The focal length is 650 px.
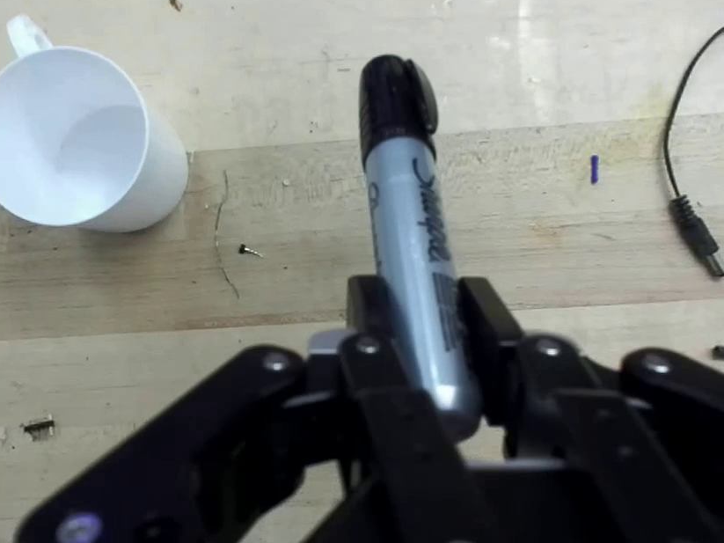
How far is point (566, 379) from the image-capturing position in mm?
121

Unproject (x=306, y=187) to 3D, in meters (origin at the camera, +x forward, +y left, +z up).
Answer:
(0.332, 0.029, 0.044)

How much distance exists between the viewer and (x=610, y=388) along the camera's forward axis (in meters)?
0.127

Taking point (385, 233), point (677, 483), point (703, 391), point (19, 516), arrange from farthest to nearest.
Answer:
point (19, 516), point (385, 233), point (703, 391), point (677, 483)

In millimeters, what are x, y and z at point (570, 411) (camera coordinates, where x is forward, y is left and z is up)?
(104, -32, -22)

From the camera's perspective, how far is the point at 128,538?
80 mm

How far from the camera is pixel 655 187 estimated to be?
0.338m

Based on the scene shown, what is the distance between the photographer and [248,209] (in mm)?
331

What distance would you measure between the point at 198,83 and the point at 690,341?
28.2cm

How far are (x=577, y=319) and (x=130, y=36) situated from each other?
0.274 meters

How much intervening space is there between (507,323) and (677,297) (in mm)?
229

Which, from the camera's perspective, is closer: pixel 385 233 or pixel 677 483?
pixel 677 483

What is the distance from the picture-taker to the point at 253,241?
33.1 cm

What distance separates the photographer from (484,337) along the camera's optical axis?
0.149 m

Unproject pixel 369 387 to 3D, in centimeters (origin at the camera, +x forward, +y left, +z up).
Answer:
(11.0, -0.1, -2.0)

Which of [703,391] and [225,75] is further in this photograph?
[225,75]

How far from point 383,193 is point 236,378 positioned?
0.275ft

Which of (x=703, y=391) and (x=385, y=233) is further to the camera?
(x=385, y=233)

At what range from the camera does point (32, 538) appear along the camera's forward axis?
76 mm

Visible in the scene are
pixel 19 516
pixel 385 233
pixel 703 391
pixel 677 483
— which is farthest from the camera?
pixel 19 516

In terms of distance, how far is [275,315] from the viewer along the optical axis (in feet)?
1.084

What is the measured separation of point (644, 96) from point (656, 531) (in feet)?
1.006

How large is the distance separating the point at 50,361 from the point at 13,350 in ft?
0.068
